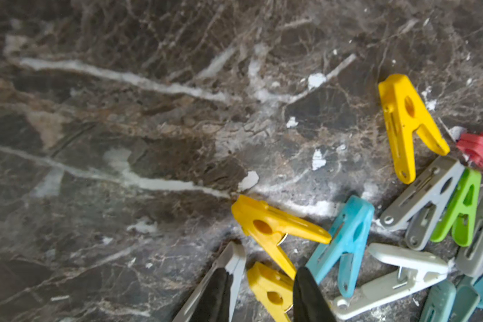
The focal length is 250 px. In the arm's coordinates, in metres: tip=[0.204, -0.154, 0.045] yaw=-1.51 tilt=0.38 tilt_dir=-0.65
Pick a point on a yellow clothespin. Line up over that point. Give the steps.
Yellow clothespin: pixel (271, 286)
Where the gripper would land: (242, 231)
Offset right in the image ≈ 0.014 m
Offset up in the image ≈ -0.025 m
Image right, in the arm's axes = (cos(yaw), sin(yaw)) = (cos(-1.51), sin(-1.51)) = (0.061, -0.998)
Image up, in the arm's axes = (-sin(yaw), cos(yaw)) = (0.998, 0.061)
Move = offset right · image right + offset up · image up = 0.014 · (0.061, -0.998) + (-0.025) · (0.998, 0.061) = (-0.024, -0.015) m
Target = tip + move = (0.204, -0.154) + (-0.024, -0.015) = (0.180, -0.169) m
Distance to move = √((-0.024)² + (-0.015)²) = 0.028 m
Lined up already (within 0.02 m)? 0.028 ≥ 0.02, so no
